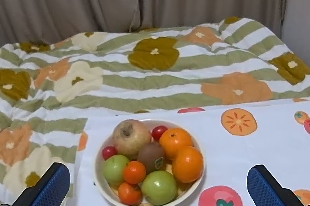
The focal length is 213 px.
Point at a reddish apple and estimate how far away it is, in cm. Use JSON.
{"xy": [132, 136], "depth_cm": 35.8}
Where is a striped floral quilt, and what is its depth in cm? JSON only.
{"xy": [146, 73], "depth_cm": 94.3}
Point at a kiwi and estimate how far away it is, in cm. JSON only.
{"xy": [150, 155], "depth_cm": 33.0}
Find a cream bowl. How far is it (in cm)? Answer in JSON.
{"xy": [105, 190], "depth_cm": 31.8}
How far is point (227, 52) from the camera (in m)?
0.94
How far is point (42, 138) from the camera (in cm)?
72.1
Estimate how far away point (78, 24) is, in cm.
127.4
